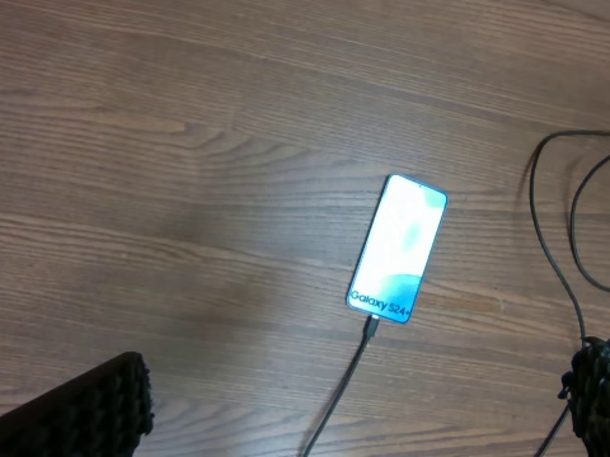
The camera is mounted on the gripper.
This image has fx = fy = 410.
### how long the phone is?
6.1 inches

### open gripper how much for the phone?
2.9 inches

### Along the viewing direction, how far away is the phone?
18.4 inches

